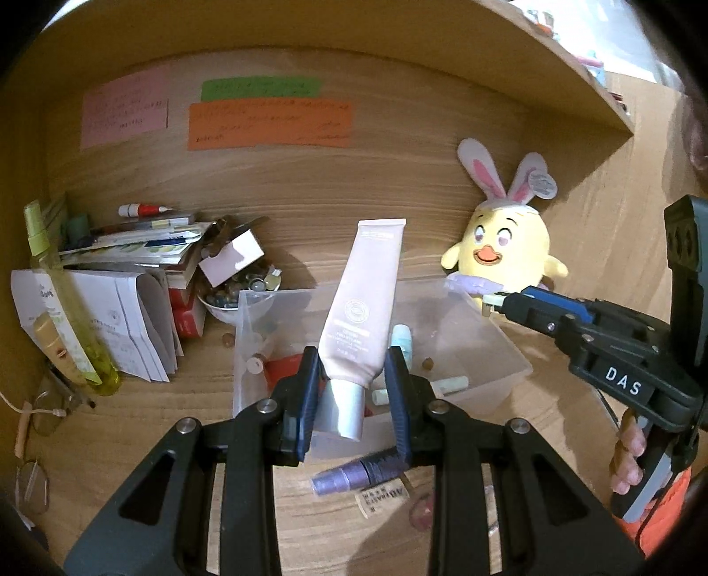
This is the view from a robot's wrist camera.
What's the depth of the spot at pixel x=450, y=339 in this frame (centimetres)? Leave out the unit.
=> 33.6
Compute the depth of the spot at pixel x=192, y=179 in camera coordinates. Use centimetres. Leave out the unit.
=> 28.0
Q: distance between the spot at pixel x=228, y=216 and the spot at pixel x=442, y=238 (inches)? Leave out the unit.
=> 13.3
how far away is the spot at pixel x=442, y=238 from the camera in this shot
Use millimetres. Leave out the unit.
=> 445
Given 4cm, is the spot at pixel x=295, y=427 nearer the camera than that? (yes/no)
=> No.
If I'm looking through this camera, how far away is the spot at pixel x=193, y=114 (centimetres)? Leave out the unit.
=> 23.5
